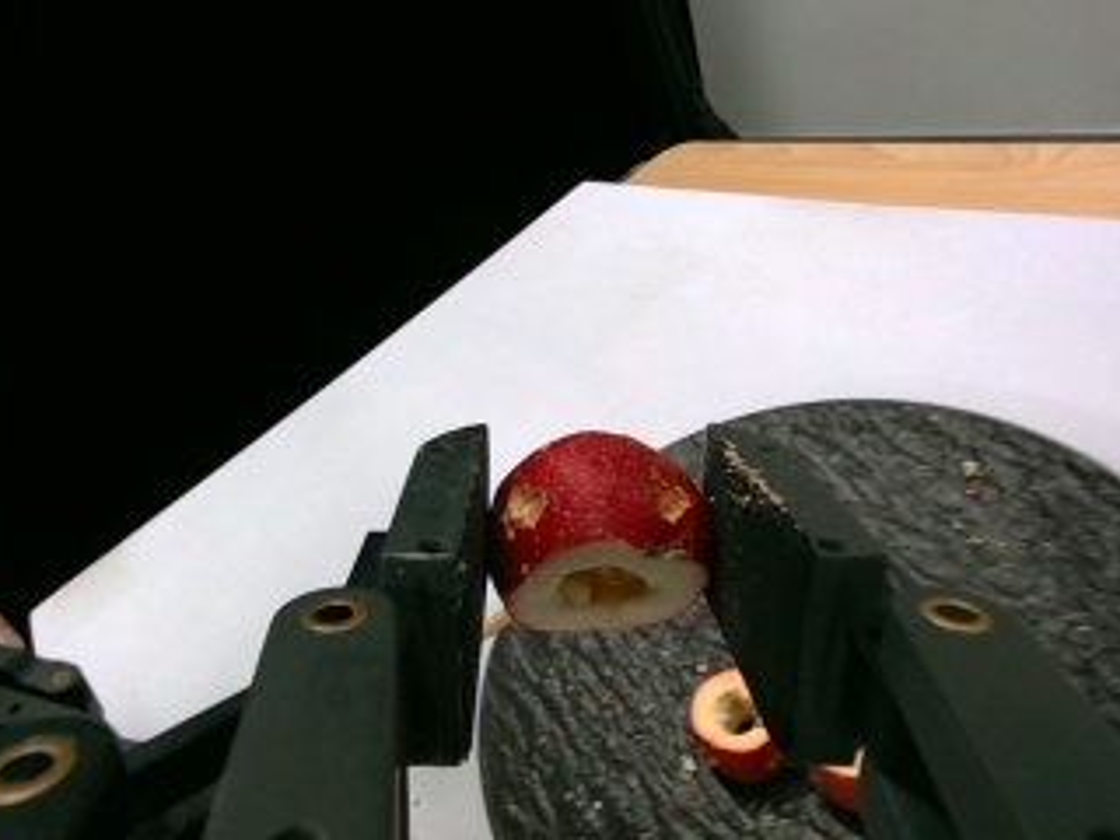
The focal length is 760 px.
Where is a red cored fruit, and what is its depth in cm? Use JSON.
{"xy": [596, 505], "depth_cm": 8.7}
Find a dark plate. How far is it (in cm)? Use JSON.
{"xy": [1044, 537], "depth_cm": 21.9}
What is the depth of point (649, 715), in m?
0.242
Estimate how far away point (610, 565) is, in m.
0.088
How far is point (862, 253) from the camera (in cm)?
38.7
